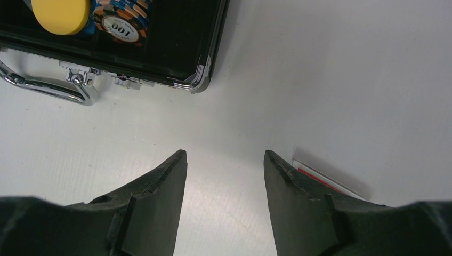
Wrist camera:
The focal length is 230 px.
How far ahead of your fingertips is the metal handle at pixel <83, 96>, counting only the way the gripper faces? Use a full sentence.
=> The along-axis distance from the fingertips to the metal handle at pixel <83, 96> works out to 6cm.
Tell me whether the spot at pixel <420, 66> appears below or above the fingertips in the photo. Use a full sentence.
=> In the photo, the spot at pixel <420, 66> is above the fingertips.
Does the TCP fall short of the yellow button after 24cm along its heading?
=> No
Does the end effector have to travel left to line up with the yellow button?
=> Yes
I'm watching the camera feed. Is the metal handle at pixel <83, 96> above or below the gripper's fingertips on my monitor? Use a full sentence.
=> The metal handle at pixel <83, 96> appears above the gripper's fingertips in the photo.
